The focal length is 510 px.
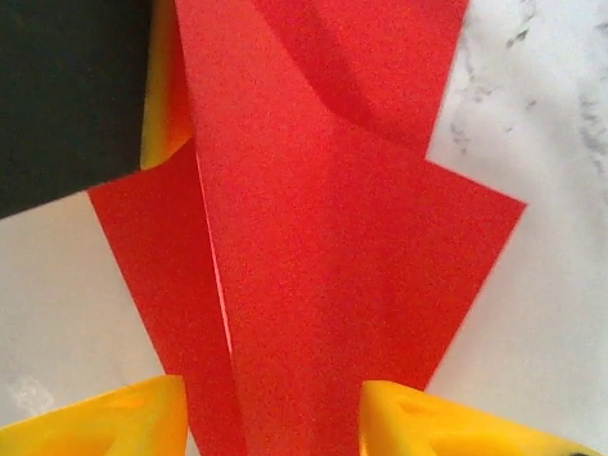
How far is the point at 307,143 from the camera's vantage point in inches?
4.48

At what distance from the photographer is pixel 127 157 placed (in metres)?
0.077

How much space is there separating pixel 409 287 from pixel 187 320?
5.1 centimetres

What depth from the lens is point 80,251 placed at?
0.399ft

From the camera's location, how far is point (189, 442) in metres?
0.114

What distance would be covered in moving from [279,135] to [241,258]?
1.12 inches

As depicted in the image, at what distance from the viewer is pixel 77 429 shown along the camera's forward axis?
0.229ft

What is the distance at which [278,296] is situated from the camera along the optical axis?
0.111 metres

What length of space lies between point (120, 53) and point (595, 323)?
0.104m

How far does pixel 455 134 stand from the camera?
0.115 m

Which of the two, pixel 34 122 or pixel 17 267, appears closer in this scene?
pixel 34 122

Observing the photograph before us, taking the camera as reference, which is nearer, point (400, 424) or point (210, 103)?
point (400, 424)

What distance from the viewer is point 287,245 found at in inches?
4.37

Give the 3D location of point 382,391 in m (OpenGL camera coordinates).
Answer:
(0.013, -0.027, -0.085)

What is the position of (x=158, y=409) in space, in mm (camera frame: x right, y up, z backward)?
(-22, -27, -76)

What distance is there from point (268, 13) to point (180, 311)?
75 mm

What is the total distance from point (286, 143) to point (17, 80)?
5.9 centimetres

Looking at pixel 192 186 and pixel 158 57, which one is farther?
pixel 192 186

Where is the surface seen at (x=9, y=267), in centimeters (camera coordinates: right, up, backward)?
(-7.5, -1.0, -12.3)

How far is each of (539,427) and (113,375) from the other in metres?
0.093

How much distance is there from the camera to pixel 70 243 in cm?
12.2
